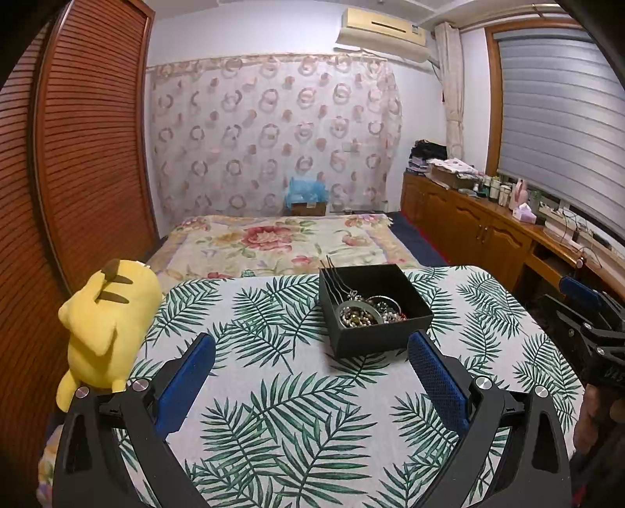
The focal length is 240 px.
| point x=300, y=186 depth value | 6.8 feet |
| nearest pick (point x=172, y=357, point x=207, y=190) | point x=172, y=357 |
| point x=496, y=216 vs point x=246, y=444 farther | point x=496, y=216 |
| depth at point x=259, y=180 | 6.6 feet |
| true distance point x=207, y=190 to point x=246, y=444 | 7.1 feet |
